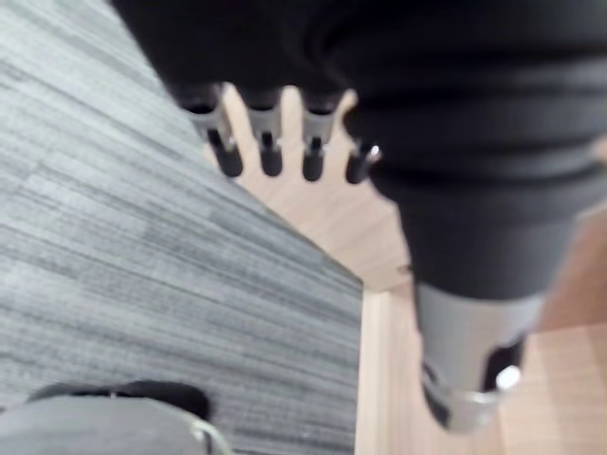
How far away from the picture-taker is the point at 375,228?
1.511ft

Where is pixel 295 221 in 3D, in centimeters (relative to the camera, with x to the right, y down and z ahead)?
(-2.7, -2.3, 51.2)

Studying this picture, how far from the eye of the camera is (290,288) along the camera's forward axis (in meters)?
0.532

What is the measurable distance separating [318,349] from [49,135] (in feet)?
1.744

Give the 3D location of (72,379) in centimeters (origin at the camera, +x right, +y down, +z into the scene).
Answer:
(-26.9, 16.5, 32.3)

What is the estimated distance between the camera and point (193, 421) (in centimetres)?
22.6

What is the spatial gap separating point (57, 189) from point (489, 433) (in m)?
0.860

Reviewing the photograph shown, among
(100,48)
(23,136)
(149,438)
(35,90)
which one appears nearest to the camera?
(149,438)

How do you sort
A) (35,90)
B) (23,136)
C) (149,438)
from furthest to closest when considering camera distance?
1. (35,90)
2. (23,136)
3. (149,438)

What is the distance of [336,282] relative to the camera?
598 millimetres

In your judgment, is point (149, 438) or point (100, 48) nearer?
point (149, 438)

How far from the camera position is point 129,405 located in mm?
223

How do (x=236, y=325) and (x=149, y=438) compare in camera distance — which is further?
(x=236, y=325)

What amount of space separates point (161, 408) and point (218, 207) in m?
0.347

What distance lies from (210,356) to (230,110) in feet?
1.132

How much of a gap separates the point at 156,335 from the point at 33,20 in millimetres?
558

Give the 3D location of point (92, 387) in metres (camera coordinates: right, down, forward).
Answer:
(-0.251, 0.177, 0.330)

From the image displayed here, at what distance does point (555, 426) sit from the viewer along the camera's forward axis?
527mm

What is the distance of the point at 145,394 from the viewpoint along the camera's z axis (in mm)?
348

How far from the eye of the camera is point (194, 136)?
1.810 ft

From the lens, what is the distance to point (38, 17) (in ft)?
1.548

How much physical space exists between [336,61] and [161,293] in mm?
436

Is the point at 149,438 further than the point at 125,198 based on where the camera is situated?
No
